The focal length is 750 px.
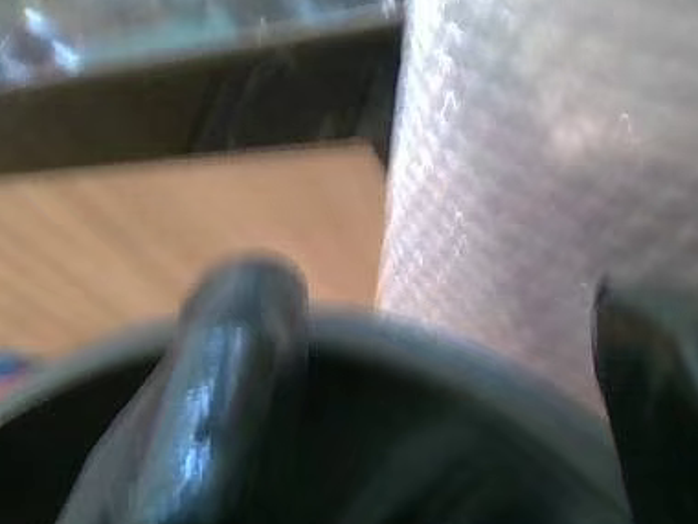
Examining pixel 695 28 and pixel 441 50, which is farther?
pixel 441 50

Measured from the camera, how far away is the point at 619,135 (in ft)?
0.470

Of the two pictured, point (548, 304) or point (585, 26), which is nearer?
point (585, 26)

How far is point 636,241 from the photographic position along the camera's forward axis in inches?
6.34

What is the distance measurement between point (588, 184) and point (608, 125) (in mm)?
18

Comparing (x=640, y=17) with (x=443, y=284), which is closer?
(x=640, y=17)

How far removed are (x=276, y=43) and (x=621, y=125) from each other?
258 millimetres

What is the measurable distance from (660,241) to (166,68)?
1.089ft

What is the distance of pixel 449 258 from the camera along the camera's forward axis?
214 mm

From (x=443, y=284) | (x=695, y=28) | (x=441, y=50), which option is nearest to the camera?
(x=695, y=28)

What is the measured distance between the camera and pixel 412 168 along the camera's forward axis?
21.8 centimetres

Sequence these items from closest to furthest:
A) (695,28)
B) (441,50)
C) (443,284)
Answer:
(695,28) < (441,50) < (443,284)

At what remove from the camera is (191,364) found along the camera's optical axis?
0.227 feet

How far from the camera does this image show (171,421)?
0.209 feet

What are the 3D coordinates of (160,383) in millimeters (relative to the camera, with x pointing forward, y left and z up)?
(70, 17, -11)

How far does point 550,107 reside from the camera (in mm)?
148

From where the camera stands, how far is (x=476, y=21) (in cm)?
15.1

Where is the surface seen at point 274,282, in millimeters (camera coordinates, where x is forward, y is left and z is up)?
(92, 9, -2)

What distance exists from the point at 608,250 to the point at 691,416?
10.3 cm

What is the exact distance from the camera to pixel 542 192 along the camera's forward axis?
0.168m

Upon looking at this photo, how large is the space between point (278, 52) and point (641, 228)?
257 millimetres

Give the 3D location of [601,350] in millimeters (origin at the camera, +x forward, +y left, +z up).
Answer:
(101, -35, -12)

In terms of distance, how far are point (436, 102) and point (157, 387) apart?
13.2cm
